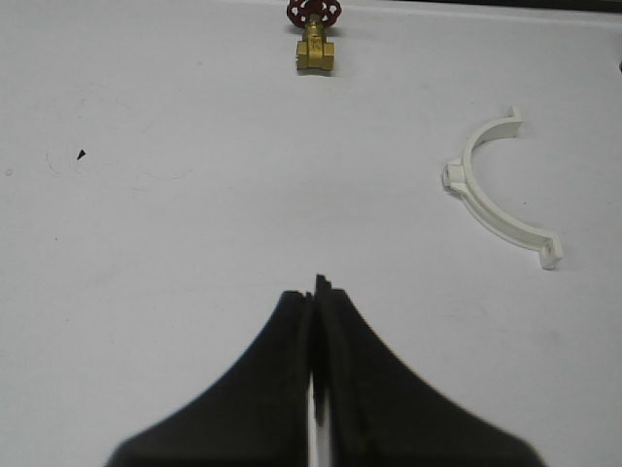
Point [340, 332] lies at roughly 98 mm from the camera.
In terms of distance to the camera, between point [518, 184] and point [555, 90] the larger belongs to point [555, 90].
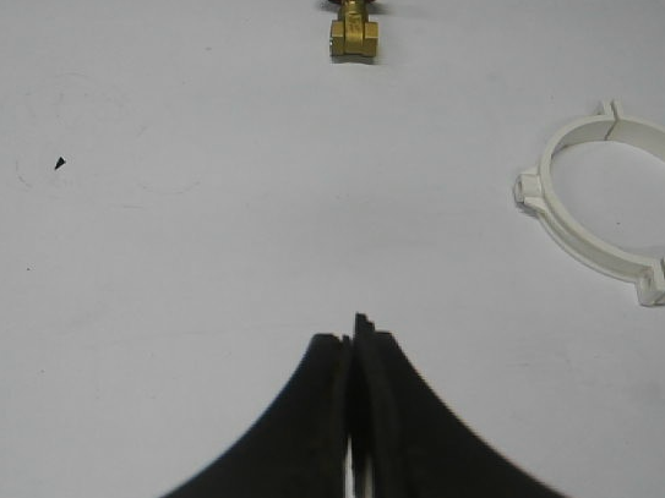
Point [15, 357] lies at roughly 316 mm from the camera.
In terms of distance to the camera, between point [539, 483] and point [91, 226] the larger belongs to point [91, 226].
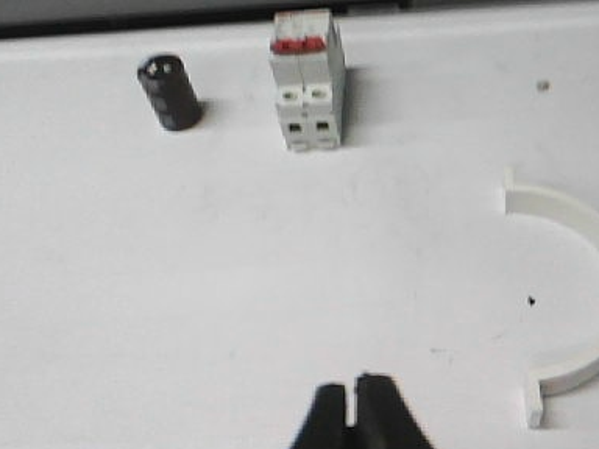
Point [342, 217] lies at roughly 453 mm from the camera.
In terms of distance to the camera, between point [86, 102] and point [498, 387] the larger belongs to point [86, 102].
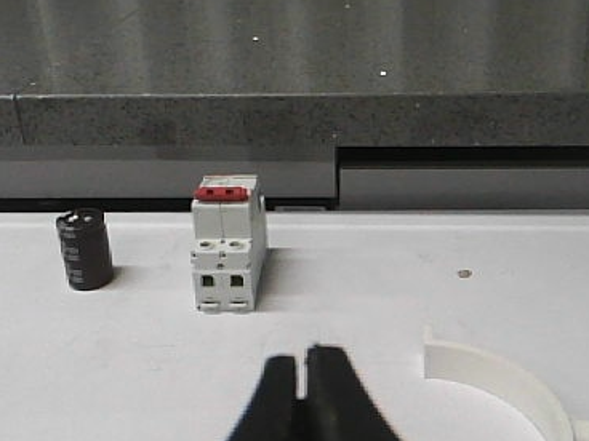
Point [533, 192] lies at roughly 577 mm from the camera.
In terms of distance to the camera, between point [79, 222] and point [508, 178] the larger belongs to point [508, 178].
